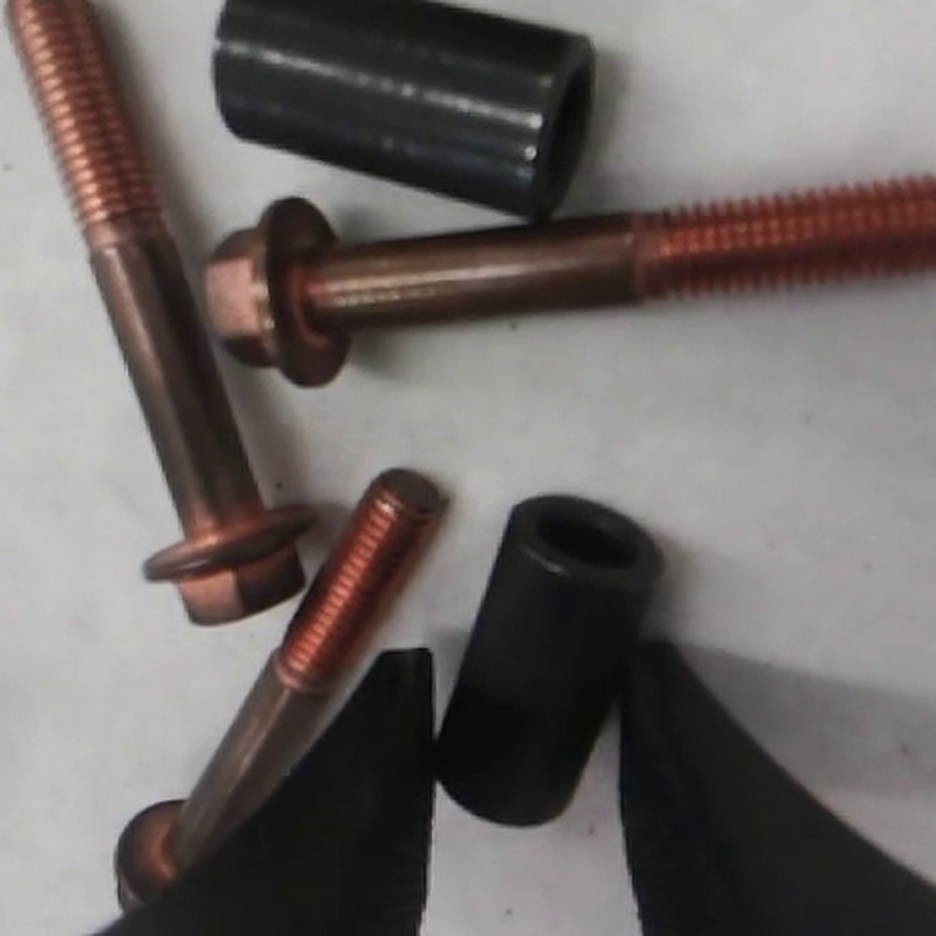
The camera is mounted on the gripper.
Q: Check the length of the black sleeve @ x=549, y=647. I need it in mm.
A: Somewhere around 36 millimeters.
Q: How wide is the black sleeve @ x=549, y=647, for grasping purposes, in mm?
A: My estimate is 18 millimeters.
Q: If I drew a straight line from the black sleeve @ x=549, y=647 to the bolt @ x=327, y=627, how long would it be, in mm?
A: My estimate is 28 millimeters.
